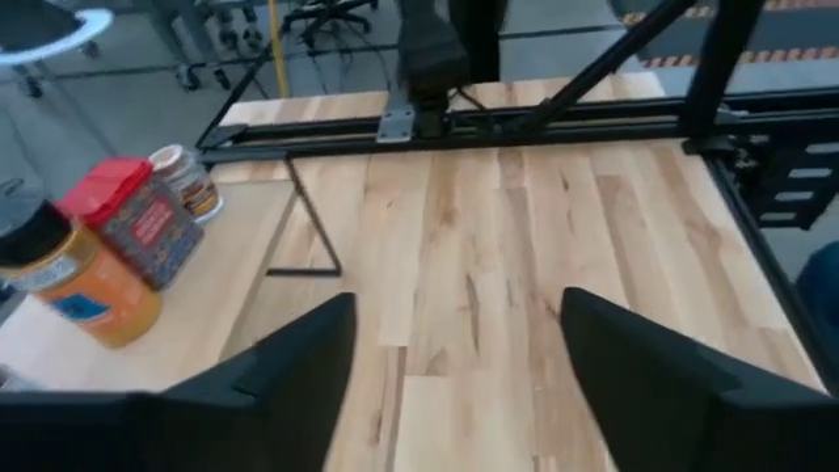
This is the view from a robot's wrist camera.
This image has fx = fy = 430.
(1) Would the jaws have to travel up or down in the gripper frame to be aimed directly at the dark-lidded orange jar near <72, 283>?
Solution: down
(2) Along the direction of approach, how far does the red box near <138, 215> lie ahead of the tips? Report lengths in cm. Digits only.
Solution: 19.0
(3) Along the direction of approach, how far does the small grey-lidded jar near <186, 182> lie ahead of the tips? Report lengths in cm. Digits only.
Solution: 24.7
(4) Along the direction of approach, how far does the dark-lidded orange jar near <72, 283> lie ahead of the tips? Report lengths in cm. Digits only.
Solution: 13.1
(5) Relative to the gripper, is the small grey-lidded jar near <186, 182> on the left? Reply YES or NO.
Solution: YES
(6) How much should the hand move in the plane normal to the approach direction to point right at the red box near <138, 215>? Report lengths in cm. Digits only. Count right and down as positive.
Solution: (-21.3, 3.0)
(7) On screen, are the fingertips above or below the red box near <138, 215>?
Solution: below
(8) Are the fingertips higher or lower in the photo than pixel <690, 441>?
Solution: higher
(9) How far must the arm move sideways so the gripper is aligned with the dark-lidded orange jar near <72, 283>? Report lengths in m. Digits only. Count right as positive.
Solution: -0.221
